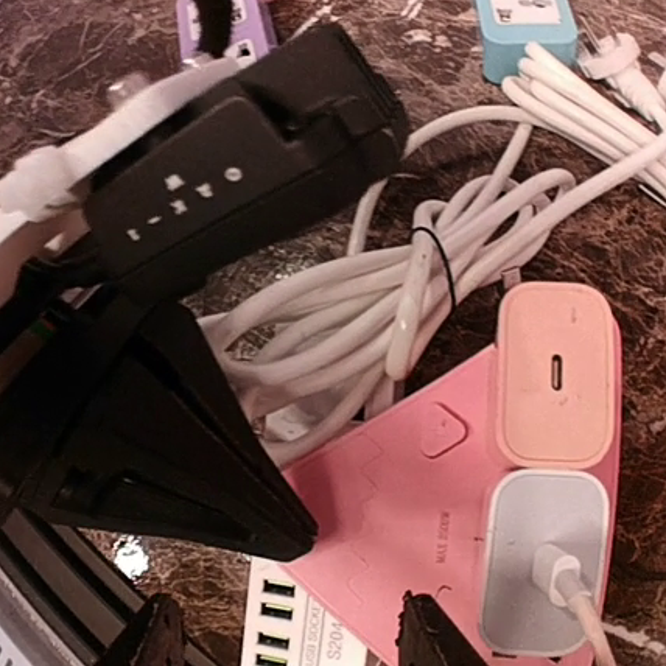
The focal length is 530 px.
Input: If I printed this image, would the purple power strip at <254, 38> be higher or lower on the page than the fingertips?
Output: higher
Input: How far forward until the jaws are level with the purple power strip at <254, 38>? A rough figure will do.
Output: 23 cm
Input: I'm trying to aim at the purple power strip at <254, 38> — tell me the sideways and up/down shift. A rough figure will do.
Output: 2 cm left / 13 cm up
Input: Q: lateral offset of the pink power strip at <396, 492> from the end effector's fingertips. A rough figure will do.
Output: 3 cm right
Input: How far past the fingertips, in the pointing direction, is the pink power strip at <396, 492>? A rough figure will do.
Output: 6 cm
